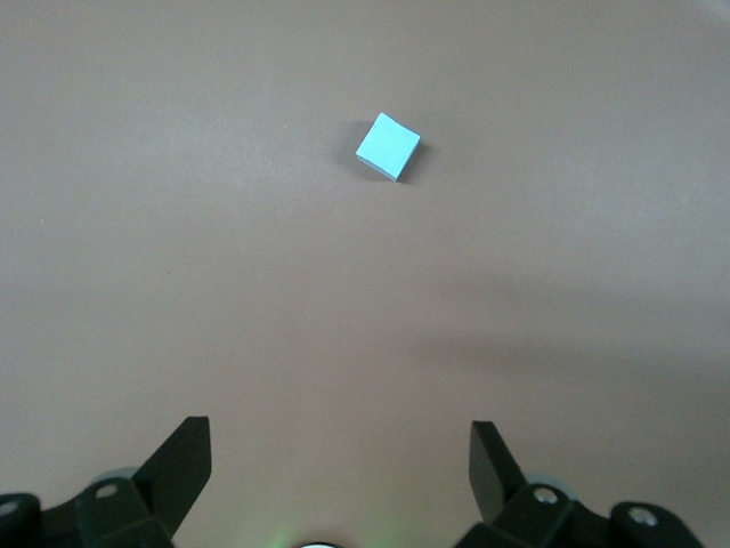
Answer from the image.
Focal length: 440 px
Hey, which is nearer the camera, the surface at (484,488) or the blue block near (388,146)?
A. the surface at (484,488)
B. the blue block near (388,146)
A
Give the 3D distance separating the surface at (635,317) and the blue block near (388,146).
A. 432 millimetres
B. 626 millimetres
A
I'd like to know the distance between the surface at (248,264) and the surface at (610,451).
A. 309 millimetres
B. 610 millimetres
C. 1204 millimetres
B
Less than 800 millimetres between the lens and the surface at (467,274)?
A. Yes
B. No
A
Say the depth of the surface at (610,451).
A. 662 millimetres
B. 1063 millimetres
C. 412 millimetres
A
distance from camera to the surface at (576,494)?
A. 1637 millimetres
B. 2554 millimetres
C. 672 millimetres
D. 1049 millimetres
C
